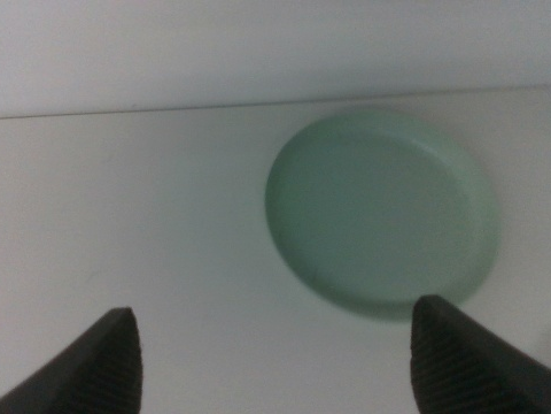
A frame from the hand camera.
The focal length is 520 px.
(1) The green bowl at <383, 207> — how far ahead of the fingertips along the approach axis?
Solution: 308 mm
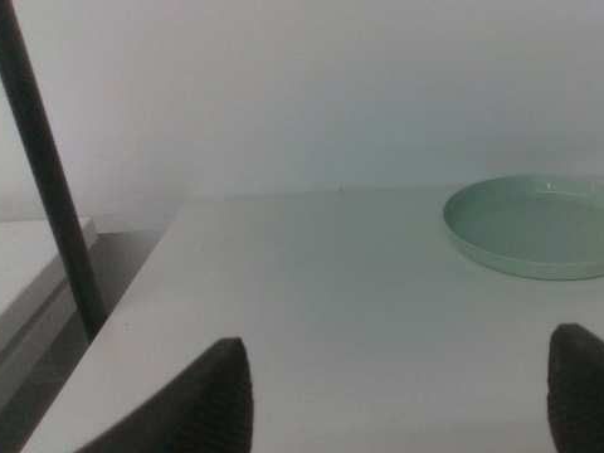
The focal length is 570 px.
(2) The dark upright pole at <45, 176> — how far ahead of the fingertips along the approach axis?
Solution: 264 mm
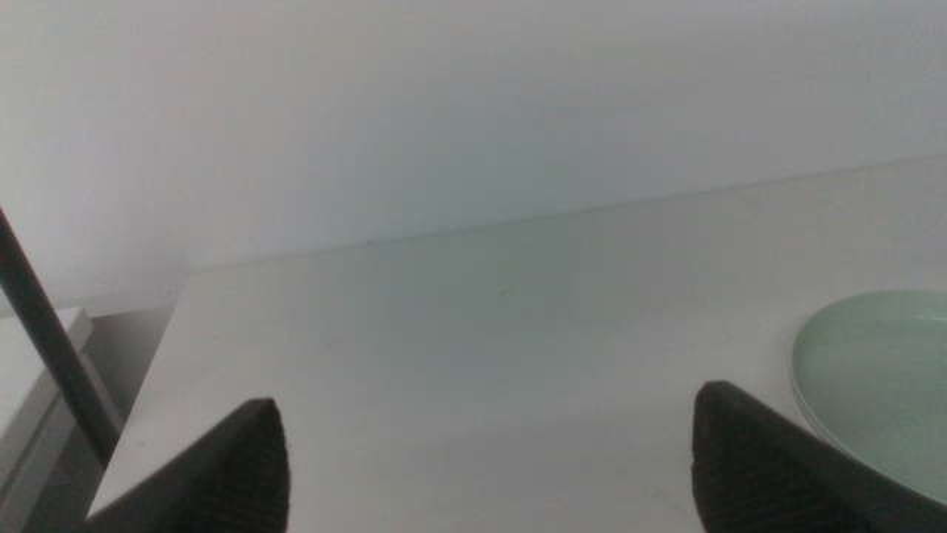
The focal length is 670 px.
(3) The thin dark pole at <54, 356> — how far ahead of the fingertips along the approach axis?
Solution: 260 mm
